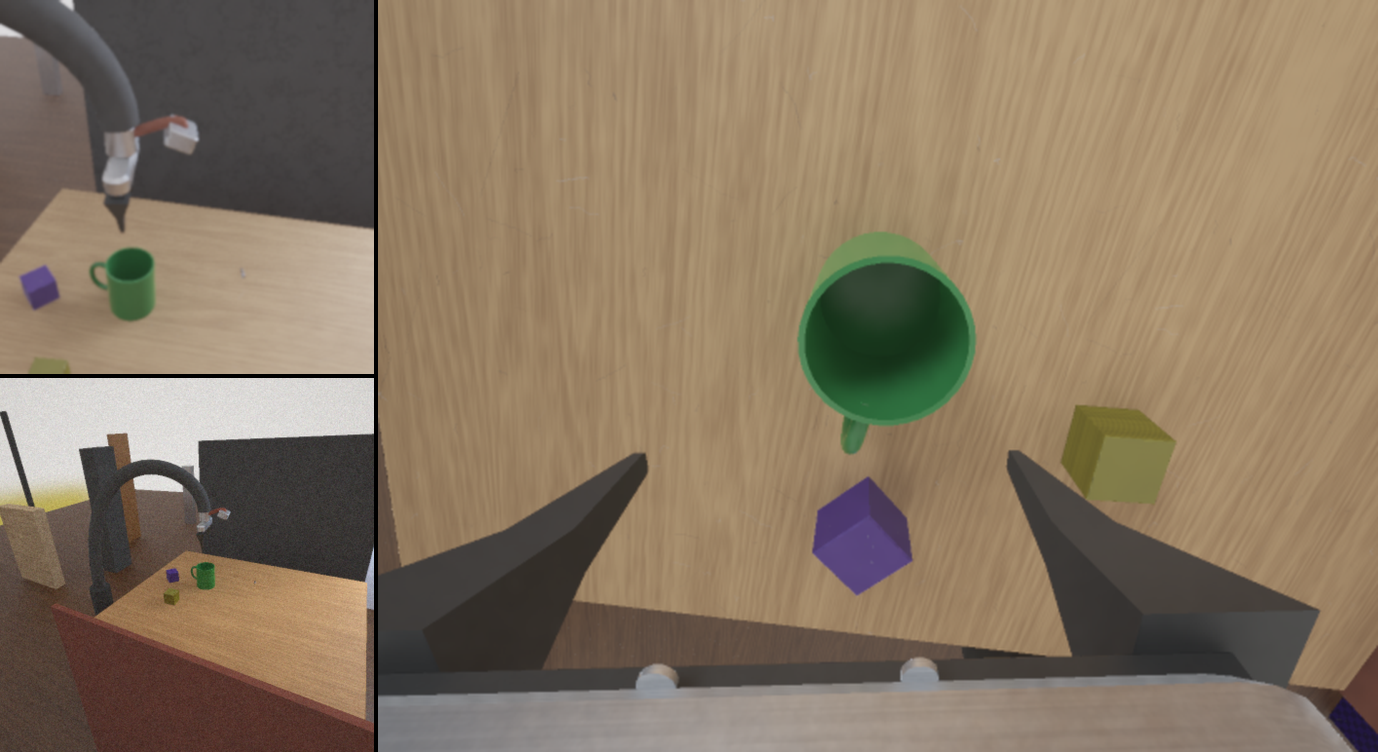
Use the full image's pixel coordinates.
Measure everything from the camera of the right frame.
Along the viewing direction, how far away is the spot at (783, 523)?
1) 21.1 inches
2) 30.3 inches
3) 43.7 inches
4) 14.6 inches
4
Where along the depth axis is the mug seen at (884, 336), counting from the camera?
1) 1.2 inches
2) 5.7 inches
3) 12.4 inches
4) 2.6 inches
3
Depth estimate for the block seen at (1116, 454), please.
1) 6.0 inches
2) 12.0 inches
2
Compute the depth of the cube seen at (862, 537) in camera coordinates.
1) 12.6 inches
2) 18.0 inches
1
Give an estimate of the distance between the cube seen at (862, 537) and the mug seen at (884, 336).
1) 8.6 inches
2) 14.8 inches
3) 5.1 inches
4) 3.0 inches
3
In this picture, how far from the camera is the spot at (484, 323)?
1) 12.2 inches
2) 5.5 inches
1
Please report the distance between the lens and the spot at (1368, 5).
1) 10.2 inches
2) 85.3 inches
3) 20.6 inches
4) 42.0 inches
1
